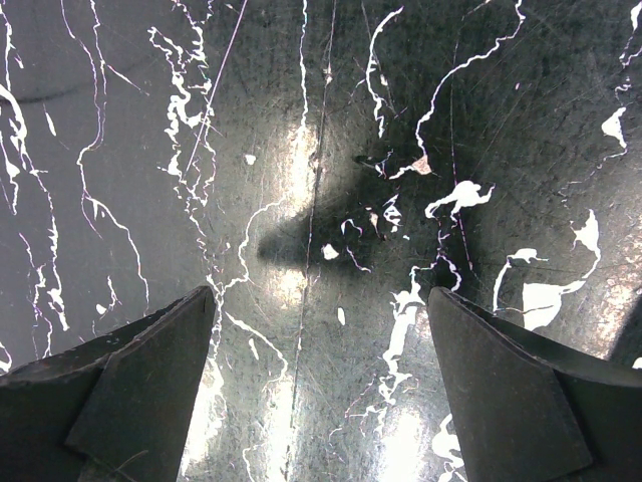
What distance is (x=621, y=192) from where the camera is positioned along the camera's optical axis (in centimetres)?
12.2

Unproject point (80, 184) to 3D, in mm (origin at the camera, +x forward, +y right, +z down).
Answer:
(186, -117, -29)

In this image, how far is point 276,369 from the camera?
18.7cm

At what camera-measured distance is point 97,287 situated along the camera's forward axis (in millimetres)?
205

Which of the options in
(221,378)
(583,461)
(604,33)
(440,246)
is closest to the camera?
(583,461)

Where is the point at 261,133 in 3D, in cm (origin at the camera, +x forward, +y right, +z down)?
(15.1, -2.5, -4.3)

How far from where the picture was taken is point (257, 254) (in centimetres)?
16.9

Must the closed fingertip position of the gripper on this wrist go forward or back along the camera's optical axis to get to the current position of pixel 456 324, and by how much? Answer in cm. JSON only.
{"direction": "back", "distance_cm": 3.0}

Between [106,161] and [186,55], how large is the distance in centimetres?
6.3

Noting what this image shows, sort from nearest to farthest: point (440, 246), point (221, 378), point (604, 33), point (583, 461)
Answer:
point (583, 461) → point (604, 33) → point (440, 246) → point (221, 378)

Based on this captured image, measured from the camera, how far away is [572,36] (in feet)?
0.373

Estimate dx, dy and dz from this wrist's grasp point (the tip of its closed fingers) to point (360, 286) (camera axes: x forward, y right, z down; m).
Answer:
(0.011, 0.016, -0.003)

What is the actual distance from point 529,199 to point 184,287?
0.497 feet

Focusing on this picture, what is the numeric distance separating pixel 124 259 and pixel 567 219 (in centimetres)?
19.1

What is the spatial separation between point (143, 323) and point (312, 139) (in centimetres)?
8.5

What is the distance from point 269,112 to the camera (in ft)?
0.485

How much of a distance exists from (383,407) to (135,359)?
0.121m

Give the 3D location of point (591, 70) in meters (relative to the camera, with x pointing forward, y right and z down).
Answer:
(0.115, 0.079, -0.052)

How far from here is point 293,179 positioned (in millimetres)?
153

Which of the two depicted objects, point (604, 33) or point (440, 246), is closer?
point (604, 33)

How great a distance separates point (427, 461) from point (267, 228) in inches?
5.05

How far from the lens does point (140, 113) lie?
164 mm

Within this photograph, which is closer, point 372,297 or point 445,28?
point 445,28

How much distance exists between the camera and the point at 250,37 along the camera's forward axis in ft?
0.462

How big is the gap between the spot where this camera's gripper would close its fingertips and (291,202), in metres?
0.039

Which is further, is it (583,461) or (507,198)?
(507,198)

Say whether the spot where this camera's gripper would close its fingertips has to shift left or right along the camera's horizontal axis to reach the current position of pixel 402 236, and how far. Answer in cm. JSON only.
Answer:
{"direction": "right", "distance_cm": 3.1}
